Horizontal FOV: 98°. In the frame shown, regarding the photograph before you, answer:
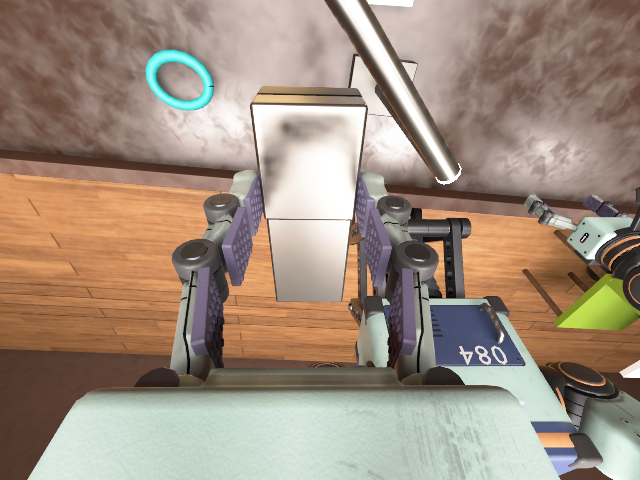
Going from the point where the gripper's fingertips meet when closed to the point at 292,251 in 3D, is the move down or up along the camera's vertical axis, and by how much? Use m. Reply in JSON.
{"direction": "down", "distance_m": 0.024}

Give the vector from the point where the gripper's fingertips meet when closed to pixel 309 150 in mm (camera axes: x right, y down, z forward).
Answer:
(1, -25, -11)

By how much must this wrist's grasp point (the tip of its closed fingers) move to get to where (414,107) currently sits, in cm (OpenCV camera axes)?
(7.4, -8.0, 6.3)

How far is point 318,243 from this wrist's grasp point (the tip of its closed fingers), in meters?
0.038

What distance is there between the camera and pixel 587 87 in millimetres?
529

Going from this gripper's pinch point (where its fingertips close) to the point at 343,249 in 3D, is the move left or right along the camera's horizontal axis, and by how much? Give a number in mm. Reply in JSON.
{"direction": "right", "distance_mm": 20}

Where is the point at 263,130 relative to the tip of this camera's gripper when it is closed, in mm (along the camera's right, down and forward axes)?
(-19, -32, -17)

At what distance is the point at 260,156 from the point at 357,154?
1.77 inches

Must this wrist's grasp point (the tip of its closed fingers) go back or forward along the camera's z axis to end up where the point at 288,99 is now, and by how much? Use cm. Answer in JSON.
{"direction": "back", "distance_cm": 1.9}

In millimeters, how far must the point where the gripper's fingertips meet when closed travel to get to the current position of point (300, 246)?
41

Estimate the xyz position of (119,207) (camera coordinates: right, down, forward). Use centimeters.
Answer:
(-118.5, -19.2, 164.8)

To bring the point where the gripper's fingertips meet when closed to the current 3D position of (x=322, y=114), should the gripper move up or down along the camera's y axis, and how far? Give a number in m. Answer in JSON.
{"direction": "up", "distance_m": 0.037}

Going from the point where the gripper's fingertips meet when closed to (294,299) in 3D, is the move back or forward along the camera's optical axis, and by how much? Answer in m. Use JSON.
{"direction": "forward", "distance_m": 0.067}

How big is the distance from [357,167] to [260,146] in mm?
46

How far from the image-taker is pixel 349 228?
0.543 ft

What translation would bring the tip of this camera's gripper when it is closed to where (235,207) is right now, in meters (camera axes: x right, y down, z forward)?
(-0.030, 0.003, -0.021)

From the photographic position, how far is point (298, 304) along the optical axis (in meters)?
2.262

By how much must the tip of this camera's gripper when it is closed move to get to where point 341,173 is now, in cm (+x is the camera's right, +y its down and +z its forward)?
(1.6, -1.6, -0.4)

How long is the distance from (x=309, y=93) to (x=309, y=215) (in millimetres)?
59

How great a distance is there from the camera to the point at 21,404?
7.595 feet
